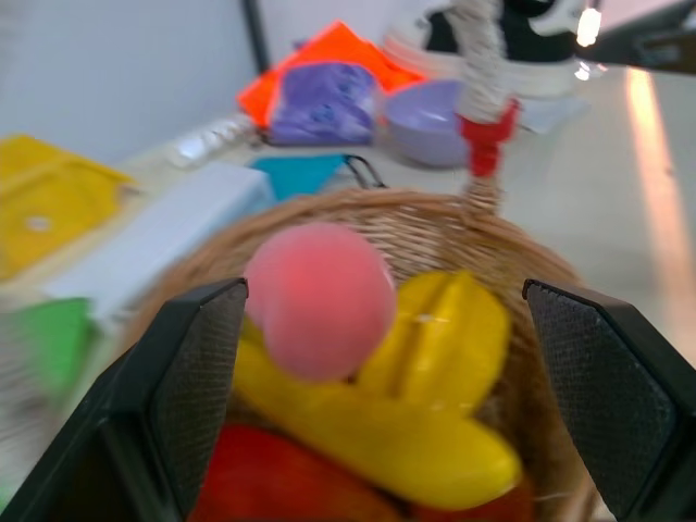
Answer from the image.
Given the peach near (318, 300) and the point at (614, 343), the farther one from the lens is the peach near (318, 300).
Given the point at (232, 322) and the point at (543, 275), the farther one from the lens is the point at (543, 275).
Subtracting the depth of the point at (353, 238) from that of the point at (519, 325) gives three centimetres.
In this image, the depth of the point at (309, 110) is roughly fifty centimetres.
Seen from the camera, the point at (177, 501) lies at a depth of seven centimetres.
